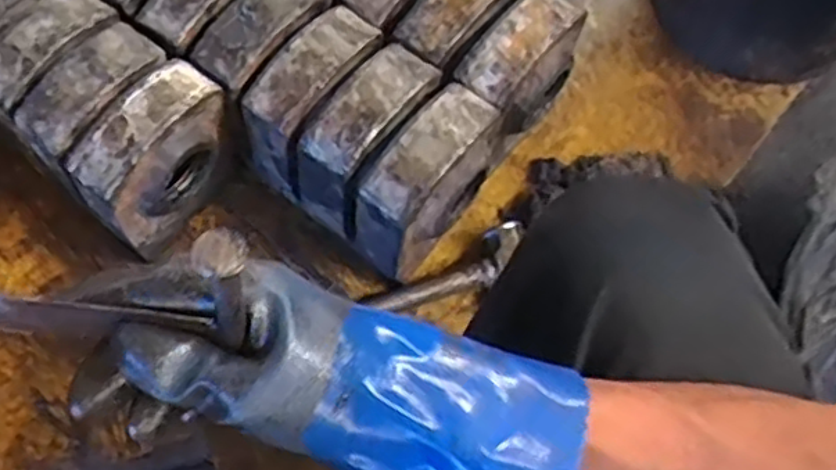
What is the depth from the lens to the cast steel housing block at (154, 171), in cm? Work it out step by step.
Edge pixels: (216, 84), (96, 217)
Physical size across the line of sight ≈ 19.1 cm
Size in the image = √((216 − 96)² + (217 − 84)²) = 179 px
Focal length ≈ 820 px
Distance from the camera = focal length × physical size / size in the image = 820 × 19.1 / 179 = 87.5 cm
